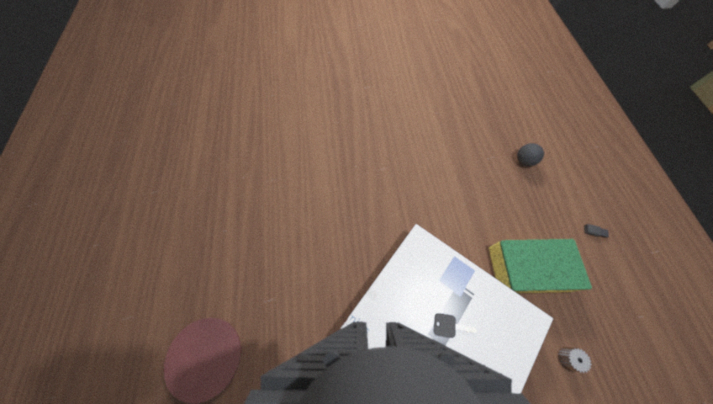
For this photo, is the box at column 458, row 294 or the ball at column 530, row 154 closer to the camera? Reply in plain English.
The nearer one is the box.
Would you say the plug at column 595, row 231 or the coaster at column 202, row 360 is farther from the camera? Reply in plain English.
The plug is deeper.
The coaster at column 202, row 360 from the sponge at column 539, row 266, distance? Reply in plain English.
It's about 444 millimetres.
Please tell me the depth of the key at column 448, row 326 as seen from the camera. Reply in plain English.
310 millimetres or so.
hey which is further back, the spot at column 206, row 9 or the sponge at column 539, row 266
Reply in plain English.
The spot at column 206, row 9, I'd say.
